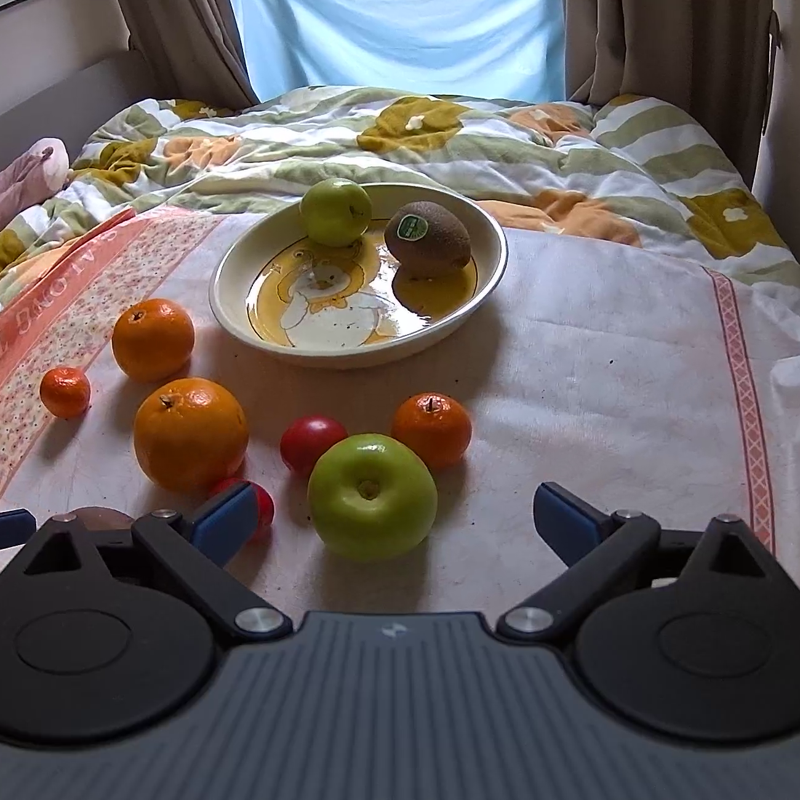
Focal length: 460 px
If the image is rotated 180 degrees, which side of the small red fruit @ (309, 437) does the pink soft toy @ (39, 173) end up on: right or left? Right
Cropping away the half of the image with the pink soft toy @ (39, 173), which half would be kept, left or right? Right
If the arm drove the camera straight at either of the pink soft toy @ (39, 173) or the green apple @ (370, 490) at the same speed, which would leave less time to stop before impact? The green apple
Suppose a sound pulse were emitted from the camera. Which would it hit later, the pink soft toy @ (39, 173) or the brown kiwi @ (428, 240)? The pink soft toy
